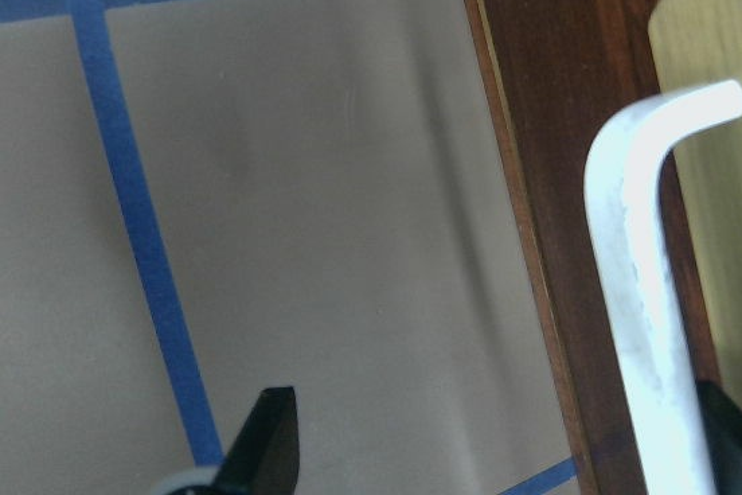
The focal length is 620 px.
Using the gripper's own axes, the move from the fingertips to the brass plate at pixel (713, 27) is 5.1cm right, 9.2cm up and 0.9cm back.
